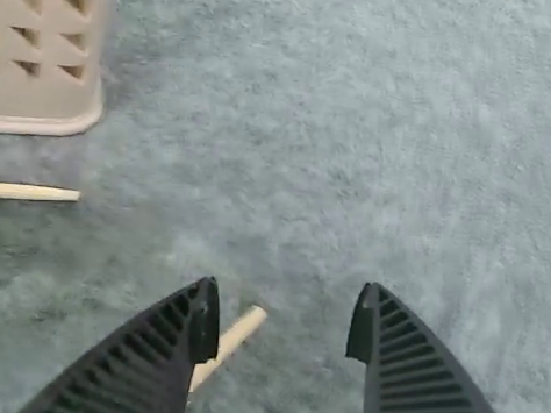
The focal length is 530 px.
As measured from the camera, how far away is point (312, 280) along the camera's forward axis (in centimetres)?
20.1

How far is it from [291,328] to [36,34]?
0.424 ft

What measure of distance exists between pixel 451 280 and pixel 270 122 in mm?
101

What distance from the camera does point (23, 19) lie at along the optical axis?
6.04 inches

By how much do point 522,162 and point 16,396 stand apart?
246mm

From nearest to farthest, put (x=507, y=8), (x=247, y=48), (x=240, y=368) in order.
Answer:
(x=240, y=368), (x=247, y=48), (x=507, y=8)

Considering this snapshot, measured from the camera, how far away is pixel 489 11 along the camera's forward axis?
1.125 feet

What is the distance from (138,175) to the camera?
202mm

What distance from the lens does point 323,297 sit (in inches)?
7.85

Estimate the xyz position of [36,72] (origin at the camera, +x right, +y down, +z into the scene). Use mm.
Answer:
(-81, -45, 174)

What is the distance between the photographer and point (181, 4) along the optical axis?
25.6 centimetres

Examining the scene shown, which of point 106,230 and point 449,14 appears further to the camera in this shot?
point 449,14

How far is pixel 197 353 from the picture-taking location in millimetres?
115

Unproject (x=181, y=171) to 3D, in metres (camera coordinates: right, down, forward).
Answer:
(-0.037, -0.014, 0.208)

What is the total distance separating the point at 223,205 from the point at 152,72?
0.234ft

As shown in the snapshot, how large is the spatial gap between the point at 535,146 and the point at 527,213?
0.048 meters

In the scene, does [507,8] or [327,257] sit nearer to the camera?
[327,257]

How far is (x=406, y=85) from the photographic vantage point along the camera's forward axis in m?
0.277

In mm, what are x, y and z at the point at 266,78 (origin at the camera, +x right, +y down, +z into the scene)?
(-4, -61, 248)

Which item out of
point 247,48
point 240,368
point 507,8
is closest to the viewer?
point 240,368

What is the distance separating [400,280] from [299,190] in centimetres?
5.4

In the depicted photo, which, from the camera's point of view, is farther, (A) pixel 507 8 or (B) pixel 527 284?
(A) pixel 507 8

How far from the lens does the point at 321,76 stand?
0.261 metres
